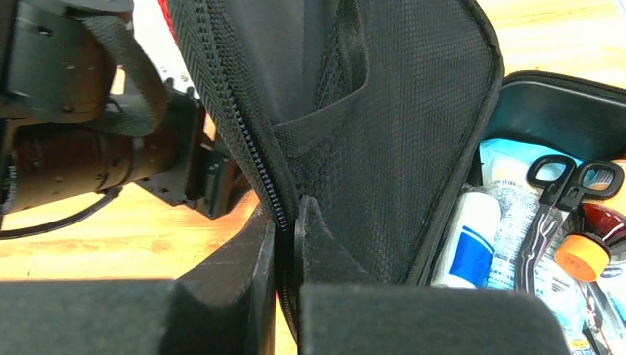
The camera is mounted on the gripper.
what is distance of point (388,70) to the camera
About 21.9 cm.
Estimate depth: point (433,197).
About 24.5 cm.
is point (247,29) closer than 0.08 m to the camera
No
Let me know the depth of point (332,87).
Point (332,87) sits about 17.7 cm away.
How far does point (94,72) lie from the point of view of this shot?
Looks like 18.4 cm.
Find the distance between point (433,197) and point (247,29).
Close to 16.1 cm.
